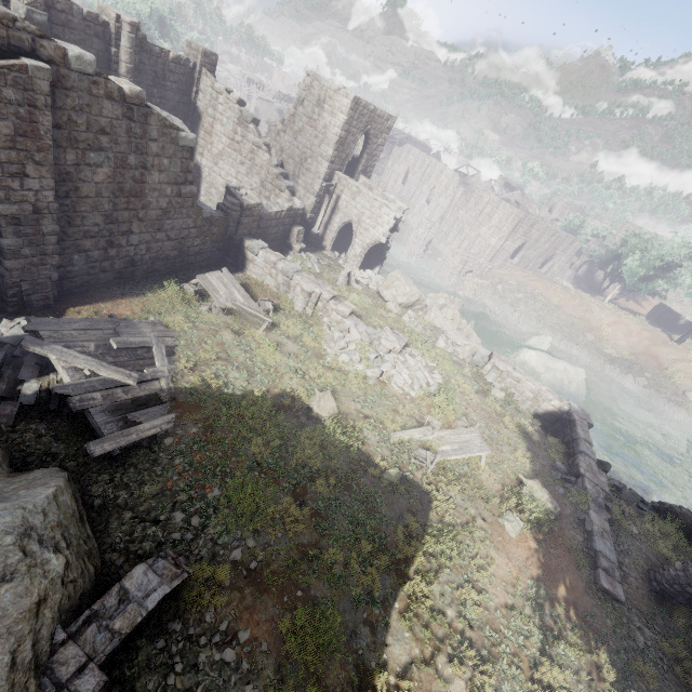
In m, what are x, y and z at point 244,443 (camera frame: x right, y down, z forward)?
(-2.88, 2.79, 9.86)

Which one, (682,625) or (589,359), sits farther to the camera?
(589,359)

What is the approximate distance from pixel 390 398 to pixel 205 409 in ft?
23.2

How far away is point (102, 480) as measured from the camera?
775cm

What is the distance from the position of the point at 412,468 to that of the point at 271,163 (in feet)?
62.1

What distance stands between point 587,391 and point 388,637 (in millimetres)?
30603

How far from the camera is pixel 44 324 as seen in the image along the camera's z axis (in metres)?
8.66

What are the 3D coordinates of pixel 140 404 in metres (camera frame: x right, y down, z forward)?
(-5.53, 1.58, 9.28)

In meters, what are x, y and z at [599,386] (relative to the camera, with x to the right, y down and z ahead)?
(24.34, 3.89, 33.22)

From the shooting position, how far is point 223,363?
12188 millimetres

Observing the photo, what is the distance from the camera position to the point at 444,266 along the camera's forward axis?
45.6m

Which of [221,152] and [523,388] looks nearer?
[523,388]

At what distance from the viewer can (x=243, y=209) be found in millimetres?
16703

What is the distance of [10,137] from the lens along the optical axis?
820cm

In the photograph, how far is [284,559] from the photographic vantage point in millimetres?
7816

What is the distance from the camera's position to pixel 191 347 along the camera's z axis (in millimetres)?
12133

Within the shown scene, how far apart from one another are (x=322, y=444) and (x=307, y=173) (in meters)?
21.1

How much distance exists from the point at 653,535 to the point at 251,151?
88.3ft

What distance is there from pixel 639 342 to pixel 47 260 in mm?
50545

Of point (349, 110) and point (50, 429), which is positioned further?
point (349, 110)

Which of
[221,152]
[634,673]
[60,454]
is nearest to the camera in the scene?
[60,454]

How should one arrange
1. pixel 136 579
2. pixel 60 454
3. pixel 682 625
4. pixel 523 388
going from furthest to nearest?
pixel 523 388 > pixel 682 625 > pixel 60 454 > pixel 136 579

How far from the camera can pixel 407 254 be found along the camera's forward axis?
156ft
